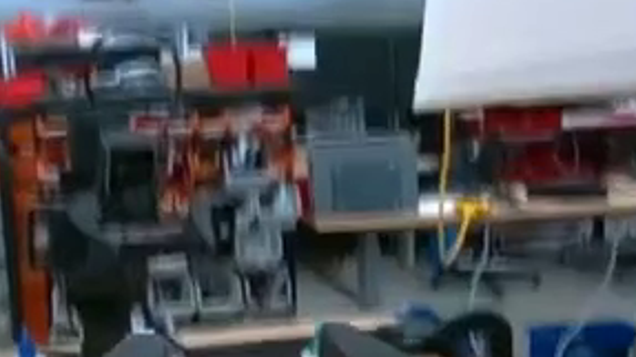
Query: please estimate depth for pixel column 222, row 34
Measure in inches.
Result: 182.7
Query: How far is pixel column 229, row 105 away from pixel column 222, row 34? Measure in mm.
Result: 2387
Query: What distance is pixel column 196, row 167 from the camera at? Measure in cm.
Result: 235.8
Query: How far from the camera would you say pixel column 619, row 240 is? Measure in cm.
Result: 415.0
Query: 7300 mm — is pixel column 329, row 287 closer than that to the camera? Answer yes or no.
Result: Yes
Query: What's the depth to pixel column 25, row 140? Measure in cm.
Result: 241.7
